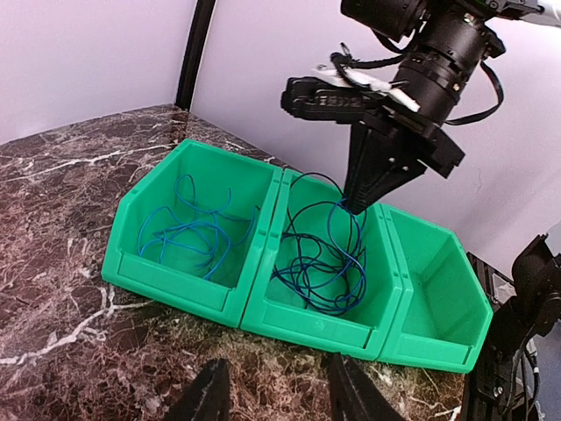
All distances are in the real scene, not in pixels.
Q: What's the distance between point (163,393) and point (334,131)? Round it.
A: approximately 51 cm
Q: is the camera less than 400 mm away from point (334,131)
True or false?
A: false
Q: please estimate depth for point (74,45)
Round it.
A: approximately 39 cm
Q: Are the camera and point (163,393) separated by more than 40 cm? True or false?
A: false
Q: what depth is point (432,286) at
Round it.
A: approximately 35 cm
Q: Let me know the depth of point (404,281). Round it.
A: approximately 24 cm
